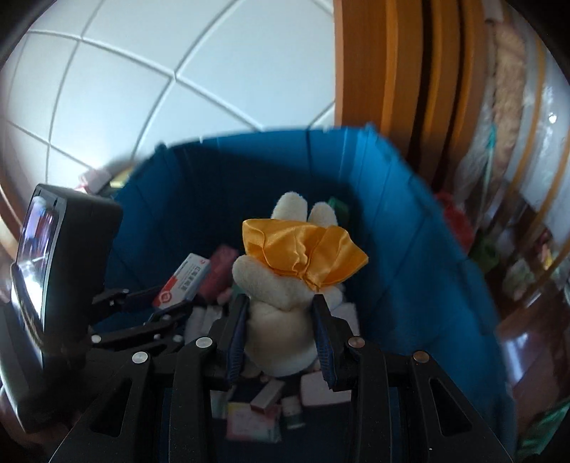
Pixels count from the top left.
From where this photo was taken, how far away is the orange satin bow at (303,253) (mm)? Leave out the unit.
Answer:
118
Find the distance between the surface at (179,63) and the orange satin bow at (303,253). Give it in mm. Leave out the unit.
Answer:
618
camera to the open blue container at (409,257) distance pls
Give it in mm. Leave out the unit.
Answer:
225
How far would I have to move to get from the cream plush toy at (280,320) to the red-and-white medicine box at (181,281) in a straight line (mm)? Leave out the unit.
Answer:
120
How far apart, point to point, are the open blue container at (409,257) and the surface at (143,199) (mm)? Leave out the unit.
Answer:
381
